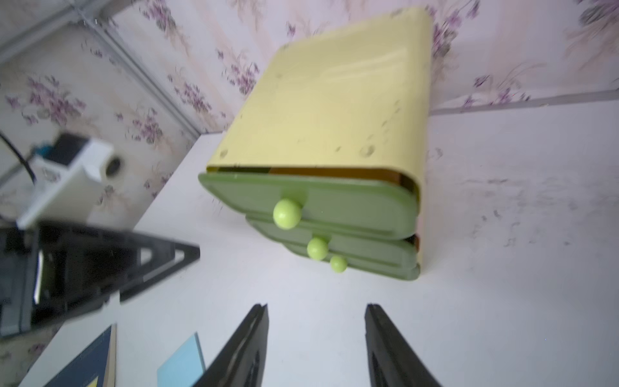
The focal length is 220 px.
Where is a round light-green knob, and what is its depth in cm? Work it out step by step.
Pixel: (287, 211)
Opposite edges: (287, 198), (287, 229)
Size in pixels = 229 - 198 = 31 px
True size ≈ 2.4 cm
Distance = focal length · true size / size in pixels = 220 · 2.4 / 31 = 17.0 cm
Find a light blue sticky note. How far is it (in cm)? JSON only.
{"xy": [181, 370], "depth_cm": 34.1}
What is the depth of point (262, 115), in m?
0.218
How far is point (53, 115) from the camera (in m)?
0.512
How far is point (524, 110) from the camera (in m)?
0.374
